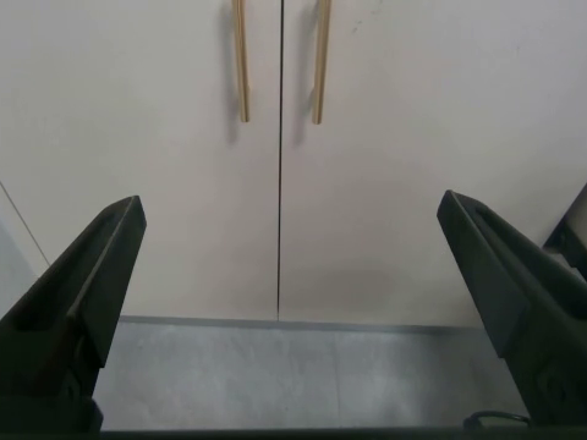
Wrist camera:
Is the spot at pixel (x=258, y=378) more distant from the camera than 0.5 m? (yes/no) yes
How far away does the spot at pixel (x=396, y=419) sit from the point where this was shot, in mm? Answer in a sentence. Measured from the camera, the spot at pixel (x=396, y=419) is 714 mm away.
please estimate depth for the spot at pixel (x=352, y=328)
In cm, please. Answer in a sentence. The spot at pixel (x=352, y=328) appears at a camera distance of 81.4 cm.
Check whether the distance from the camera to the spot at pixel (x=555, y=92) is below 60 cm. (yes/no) yes
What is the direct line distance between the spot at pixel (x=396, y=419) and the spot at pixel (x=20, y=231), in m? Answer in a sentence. The 3D distance between the spot at pixel (x=396, y=419) and the spot at pixel (x=20, y=231) comes to 0.699 m.
